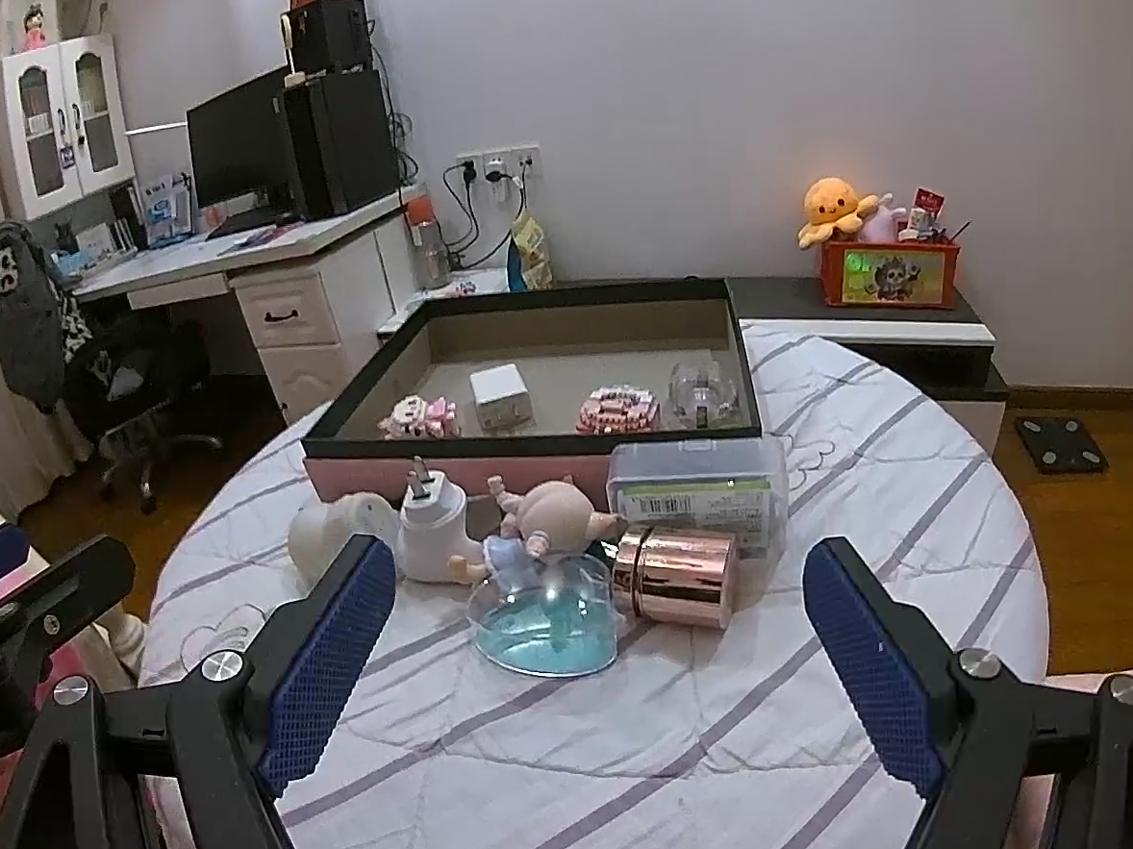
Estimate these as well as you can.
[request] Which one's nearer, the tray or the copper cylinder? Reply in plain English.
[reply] In this photo, of the tray and the copper cylinder, the one closer to the camera is the copper cylinder.
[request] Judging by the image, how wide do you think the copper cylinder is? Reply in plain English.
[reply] Width-wise, the copper cylinder comes in at 55 millimeters.
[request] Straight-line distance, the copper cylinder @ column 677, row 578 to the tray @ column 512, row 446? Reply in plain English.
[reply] Taking depth into account, the copper cylinder and the tray are 120 millimeters apart.
